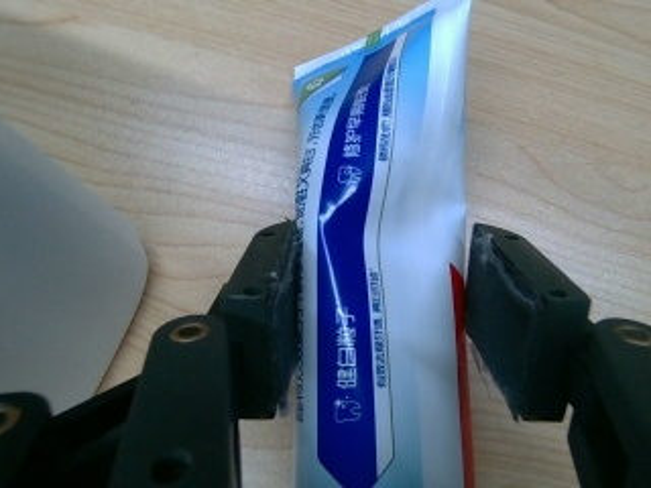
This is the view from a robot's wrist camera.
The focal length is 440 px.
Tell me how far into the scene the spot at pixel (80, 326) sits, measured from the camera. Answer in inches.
4.0
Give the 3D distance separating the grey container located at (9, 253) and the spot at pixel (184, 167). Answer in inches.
2.8
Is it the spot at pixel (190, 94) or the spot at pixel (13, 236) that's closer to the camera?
spot at pixel (13, 236)
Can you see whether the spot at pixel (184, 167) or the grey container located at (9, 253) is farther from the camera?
spot at pixel (184, 167)
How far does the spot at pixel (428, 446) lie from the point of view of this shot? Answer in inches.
3.6
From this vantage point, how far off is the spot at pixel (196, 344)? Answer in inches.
2.7
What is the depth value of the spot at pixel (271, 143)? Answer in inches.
5.6
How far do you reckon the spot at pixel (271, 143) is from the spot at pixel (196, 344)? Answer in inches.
3.4
